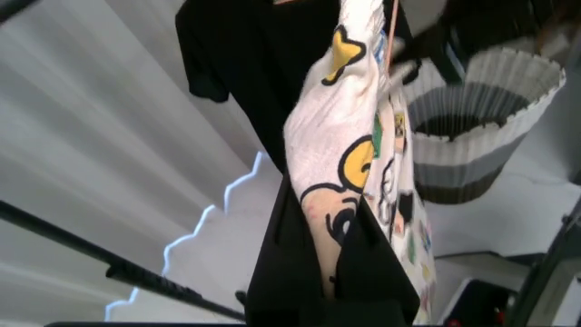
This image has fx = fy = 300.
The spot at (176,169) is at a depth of 1.25 m.
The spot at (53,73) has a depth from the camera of 0.85 m.
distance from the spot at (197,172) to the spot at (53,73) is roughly 0.63 m
